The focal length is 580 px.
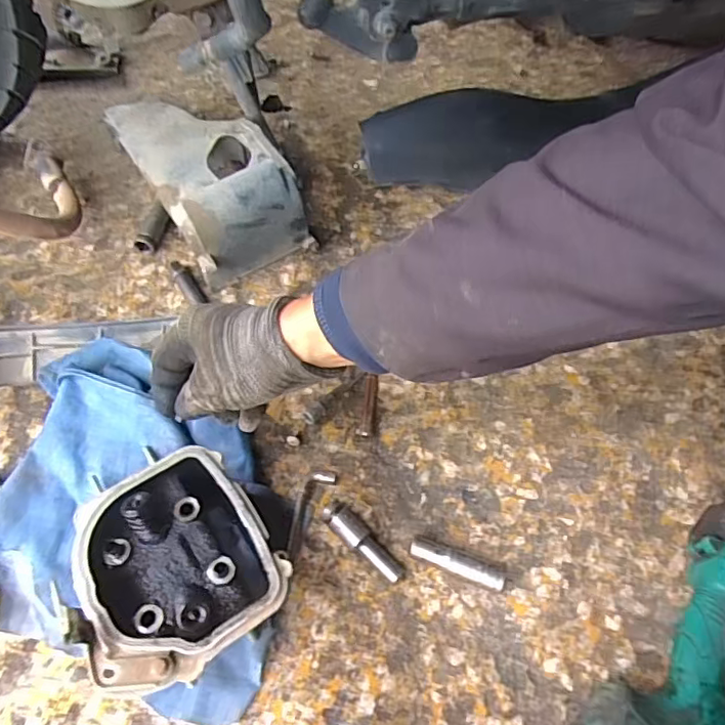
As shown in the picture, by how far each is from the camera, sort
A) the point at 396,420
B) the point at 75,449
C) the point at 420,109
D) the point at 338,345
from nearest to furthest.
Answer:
the point at 338,345 → the point at 75,449 → the point at 396,420 → the point at 420,109

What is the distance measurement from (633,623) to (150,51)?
909 millimetres

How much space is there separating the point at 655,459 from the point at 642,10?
0.412 metres

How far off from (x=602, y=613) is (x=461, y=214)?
13.72 inches

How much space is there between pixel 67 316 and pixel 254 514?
0.308 meters

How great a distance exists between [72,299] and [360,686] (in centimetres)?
44.8

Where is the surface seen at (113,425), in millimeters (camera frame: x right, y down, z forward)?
(-210, 53, 484)

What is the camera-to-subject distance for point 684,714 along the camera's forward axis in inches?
15.20

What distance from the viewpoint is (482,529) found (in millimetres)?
487

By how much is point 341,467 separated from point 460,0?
15.88 inches

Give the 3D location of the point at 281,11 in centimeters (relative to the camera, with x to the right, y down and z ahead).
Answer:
(-12.6, -54.3, 89.2)

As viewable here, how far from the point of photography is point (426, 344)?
0.309 metres

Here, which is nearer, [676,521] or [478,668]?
[478,668]

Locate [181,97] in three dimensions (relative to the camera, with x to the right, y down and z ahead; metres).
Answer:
(-0.239, -0.350, 0.763)

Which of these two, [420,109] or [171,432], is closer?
[171,432]

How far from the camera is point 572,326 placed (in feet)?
0.892

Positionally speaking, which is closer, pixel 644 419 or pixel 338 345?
pixel 338 345

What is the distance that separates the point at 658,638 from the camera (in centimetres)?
45.3

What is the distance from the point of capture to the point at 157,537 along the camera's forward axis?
0.413m

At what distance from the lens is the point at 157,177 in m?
0.583

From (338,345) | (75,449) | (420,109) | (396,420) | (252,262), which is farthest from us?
(420,109)

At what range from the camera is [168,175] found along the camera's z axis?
58.3 cm

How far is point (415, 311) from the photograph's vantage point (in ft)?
0.992
